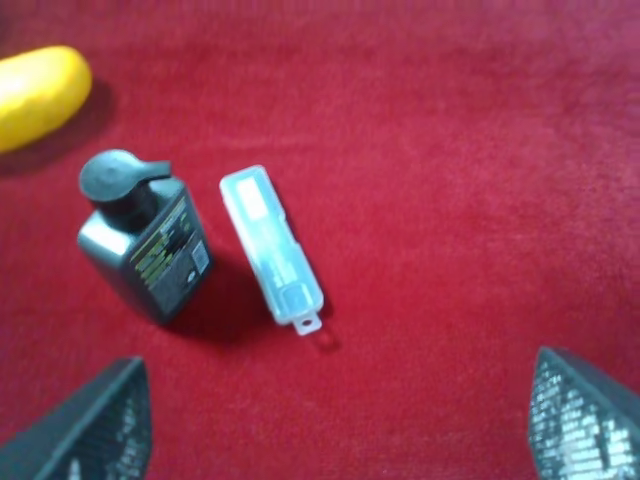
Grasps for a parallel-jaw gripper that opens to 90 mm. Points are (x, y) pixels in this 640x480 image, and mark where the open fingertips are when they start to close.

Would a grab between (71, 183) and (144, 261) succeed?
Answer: Yes

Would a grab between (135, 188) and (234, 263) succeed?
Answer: No

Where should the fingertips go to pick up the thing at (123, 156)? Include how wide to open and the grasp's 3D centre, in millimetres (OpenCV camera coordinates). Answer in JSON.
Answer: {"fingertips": [[70, 230], [204, 171]], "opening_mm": 80, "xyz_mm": [-104, -23, 349]}

